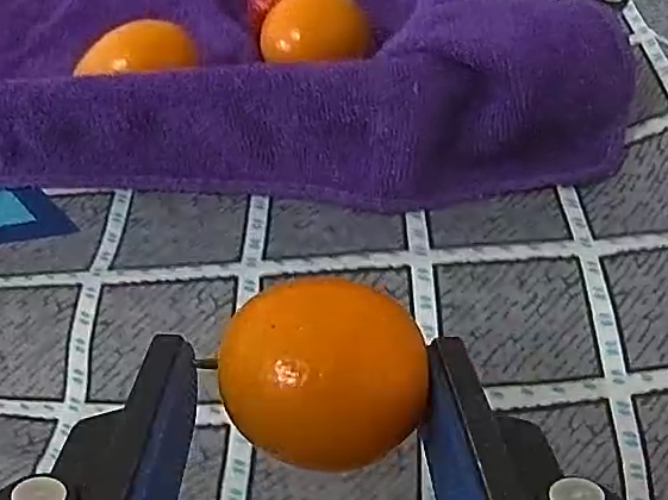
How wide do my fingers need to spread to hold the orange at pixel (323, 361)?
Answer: The real-world width of the orange at pixel (323, 361) is close to 3.2 centimetres.
